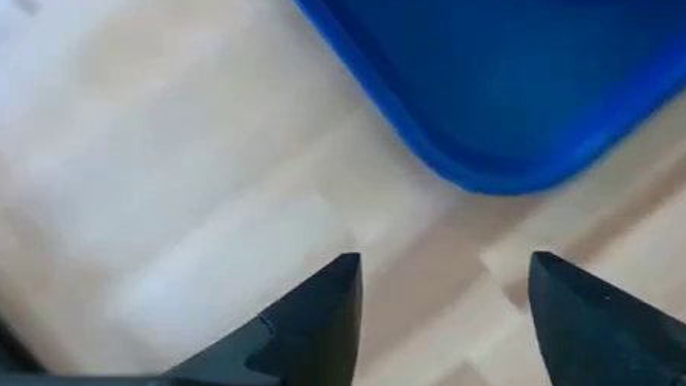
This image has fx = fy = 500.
- Has pixel (37, 343) got more than 40 cm of space between it and the camera? Answer in JSON.
- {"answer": false}
- Report the depth value at pixel (562, 46). (Unit: centimeters) Answer in JSON.
- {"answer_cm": 26.4}
- Please compute the straight-line distance between pixel (213, 339) and pixel (37, 343). (Unit: centimeters) Answer in JSON.
- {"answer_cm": 9.2}
- Say the depth of pixel (496, 351). (Unit: centimeters) Answer in JSON.
- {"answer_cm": 28.3}
